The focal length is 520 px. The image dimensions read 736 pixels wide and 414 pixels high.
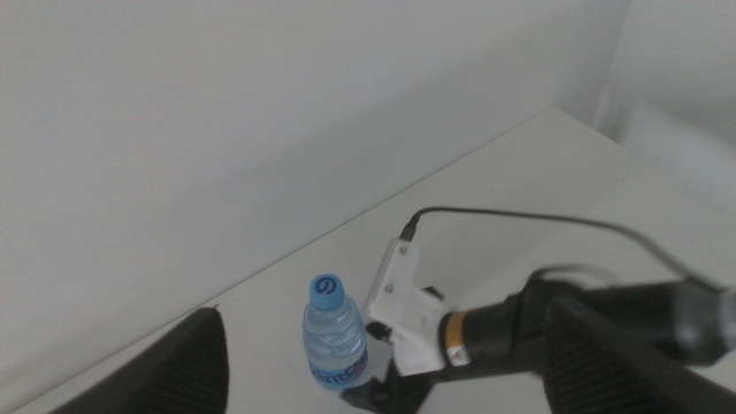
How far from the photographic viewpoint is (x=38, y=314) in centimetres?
54.0

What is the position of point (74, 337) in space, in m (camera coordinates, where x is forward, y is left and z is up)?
(0.585, 0.329, -0.146)

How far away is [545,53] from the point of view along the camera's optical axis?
2.667ft

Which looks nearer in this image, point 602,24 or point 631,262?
point 631,262

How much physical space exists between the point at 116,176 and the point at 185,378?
46.1 centimetres

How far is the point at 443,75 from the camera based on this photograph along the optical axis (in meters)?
0.703

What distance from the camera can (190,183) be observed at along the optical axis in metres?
0.558

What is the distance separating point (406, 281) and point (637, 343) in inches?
14.89

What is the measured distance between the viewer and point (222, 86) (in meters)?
0.515

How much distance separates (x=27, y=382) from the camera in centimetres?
58.3

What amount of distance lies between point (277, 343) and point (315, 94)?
31.2 centimetres

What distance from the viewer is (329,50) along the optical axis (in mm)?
567

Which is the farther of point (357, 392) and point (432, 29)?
point (432, 29)

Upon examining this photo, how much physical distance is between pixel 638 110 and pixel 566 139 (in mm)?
213

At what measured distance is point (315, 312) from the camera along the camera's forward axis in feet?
1.622

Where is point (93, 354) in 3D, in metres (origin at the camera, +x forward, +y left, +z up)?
(0.618, 0.324, -0.174)

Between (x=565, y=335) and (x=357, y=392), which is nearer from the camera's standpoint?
(x=565, y=335)

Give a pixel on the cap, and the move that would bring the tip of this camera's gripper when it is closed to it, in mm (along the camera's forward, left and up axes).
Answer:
(328, 289), offset (371, 42, -46)
